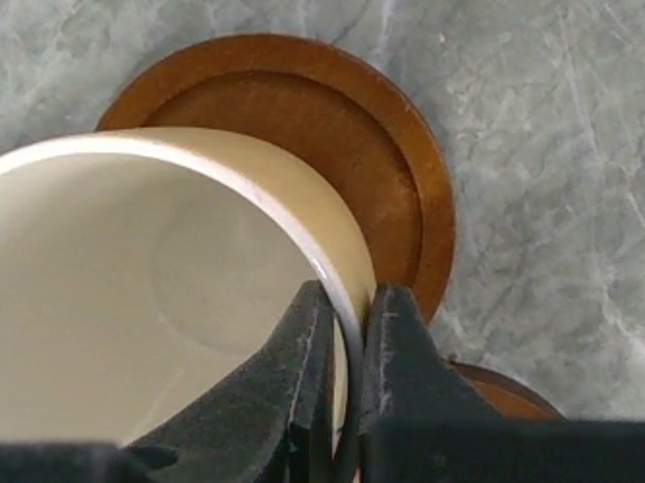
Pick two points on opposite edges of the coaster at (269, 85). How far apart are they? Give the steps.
True size ≈ 9.1 cm
Opposite edges: (167, 58), (453, 224)
Apparent size = sqrt((453 - 167)^2 + (224 - 58)^2) = 331 px
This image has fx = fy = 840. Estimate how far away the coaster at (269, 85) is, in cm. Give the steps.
Depth = focal length * true size / apparent size = 840 * 9.1 / 331 = 23.1 cm
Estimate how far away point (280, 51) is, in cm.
22.9
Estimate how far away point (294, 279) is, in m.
0.214
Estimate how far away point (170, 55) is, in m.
0.229
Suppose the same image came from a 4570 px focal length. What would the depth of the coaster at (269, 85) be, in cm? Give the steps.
Depth = focal length * true size / apparent size = 4570 * 9.1 / 331 = 125.6 cm
